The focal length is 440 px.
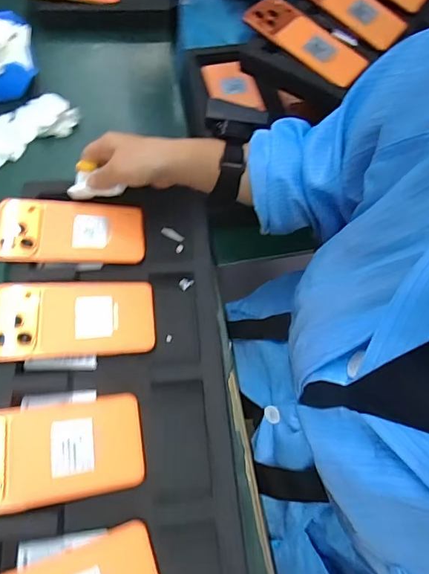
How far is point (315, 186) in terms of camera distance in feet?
1.35

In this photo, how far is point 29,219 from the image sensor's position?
476 mm

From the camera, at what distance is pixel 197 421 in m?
0.42

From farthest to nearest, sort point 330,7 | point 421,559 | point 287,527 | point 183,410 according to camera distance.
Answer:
point 330,7, point 287,527, point 183,410, point 421,559

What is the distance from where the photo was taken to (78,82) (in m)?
0.65

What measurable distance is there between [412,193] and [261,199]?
0.20 m

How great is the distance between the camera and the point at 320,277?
1.142ft

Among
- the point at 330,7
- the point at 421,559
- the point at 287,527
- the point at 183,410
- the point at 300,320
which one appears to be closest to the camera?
the point at 421,559

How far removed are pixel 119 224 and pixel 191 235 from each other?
87 mm

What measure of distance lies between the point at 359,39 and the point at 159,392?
0.54 m

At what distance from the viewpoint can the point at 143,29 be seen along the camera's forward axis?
0.71 meters

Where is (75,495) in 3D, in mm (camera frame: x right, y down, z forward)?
(-118, 175, 383)

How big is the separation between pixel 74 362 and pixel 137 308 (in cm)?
8.2

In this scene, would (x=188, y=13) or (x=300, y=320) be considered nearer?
(x=300, y=320)

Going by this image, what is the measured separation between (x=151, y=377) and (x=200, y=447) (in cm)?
7.9

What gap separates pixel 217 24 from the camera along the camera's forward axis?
35.06 inches

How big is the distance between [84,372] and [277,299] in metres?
0.28

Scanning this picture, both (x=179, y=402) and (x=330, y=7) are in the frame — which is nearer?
(x=179, y=402)

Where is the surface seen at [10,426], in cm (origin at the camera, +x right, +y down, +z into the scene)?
(-18.1, 12.2, 39.1)

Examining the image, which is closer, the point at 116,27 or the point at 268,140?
the point at 268,140

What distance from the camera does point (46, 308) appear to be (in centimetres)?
43.9

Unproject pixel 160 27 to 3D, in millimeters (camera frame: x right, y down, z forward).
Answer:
(-94, -453, 719)

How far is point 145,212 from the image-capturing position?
0.53 meters
